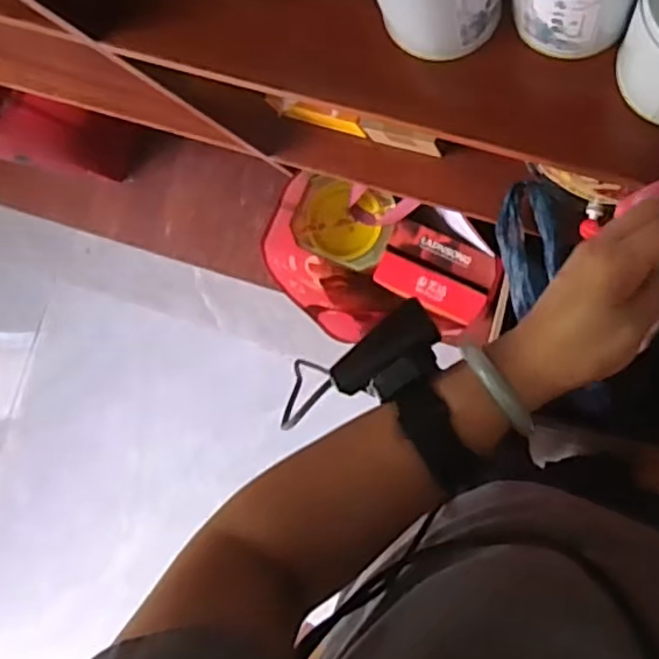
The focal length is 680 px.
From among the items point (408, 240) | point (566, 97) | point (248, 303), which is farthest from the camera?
point (248, 303)

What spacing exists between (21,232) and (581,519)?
4.434 feet

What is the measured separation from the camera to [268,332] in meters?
1.390

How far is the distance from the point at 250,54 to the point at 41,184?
868mm

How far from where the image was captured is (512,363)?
14.94 inches

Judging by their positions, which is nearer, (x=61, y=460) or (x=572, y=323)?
(x=572, y=323)

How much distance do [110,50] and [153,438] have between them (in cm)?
99.2

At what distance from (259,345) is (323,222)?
1.198ft

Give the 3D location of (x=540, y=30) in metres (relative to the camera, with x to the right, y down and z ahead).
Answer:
(0.159, -0.225, 0.473)

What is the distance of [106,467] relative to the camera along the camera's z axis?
1509mm

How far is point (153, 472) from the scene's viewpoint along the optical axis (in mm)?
1487

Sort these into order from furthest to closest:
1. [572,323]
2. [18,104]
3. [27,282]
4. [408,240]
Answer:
[27,282] > [18,104] > [408,240] > [572,323]

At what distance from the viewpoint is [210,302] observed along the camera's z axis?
1.418 m

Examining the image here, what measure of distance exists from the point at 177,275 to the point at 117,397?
27.7 centimetres

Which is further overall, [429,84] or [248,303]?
[248,303]

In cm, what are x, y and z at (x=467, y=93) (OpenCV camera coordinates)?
(13.0, -22.0, 59.9)

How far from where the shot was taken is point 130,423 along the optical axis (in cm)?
148.5

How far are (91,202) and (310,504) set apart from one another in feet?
3.822

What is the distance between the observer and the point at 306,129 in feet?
3.062

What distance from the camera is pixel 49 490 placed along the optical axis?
5.076 ft

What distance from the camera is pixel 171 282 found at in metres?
1.449

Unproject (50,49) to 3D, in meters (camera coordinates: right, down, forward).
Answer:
(-0.399, -0.417, 1.039)
